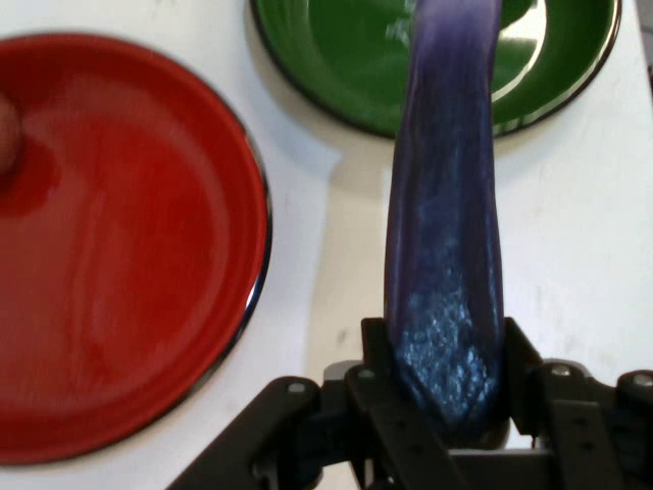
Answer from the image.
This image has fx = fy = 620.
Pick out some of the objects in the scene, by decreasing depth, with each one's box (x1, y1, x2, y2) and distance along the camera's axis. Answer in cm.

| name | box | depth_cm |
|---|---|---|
| green plate | [251, 0, 620, 137] | 38.9 |
| red plate | [0, 35, 271, 463] | 35.4 |
| brown round object | [0, 93, 21, 175] | 33.5 |

